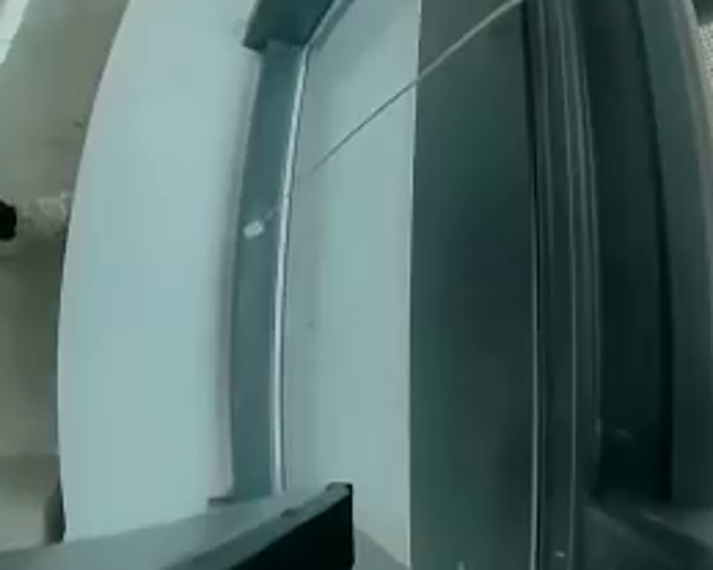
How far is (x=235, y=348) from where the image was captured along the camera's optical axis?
2.380 ft

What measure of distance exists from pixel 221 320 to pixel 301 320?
0.186 meters

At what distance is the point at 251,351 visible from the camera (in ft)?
2.391

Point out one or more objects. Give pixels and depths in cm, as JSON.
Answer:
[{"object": "bar", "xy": [483, 271], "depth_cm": 12.3}]

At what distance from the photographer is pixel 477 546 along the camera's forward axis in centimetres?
11.9

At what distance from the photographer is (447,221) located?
0.141 m

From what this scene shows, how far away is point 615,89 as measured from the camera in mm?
94

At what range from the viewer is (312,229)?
65.0cm

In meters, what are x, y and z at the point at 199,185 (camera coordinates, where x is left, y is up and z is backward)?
(0.293, 0.180, -0.770)

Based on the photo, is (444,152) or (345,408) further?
(345,408)

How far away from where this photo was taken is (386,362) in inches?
17.00

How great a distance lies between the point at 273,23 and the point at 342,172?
409 mm

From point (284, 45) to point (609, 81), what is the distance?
2.797 ft

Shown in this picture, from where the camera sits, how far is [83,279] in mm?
693

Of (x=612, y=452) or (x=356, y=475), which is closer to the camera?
(x=612, y=452)

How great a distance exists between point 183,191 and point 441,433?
2.445 feet

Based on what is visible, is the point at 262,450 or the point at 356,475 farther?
the point at 262,450

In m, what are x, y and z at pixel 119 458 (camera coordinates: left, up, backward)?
(0.420, -0.290, -0.678)
